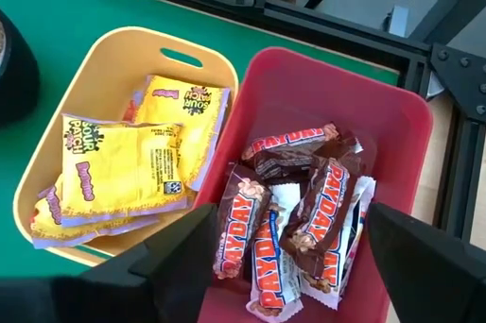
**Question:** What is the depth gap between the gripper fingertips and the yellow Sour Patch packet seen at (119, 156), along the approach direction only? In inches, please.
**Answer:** Roughly 3.8 inches

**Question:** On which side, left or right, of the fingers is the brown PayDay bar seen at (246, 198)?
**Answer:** Left

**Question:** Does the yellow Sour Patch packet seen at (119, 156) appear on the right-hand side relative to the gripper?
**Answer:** No

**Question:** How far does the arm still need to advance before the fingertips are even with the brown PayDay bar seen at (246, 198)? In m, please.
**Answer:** Roughly 0.093 meters

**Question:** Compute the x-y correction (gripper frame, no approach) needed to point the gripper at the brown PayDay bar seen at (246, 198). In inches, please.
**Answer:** Left 0.9 inches, then down 1.4 inches

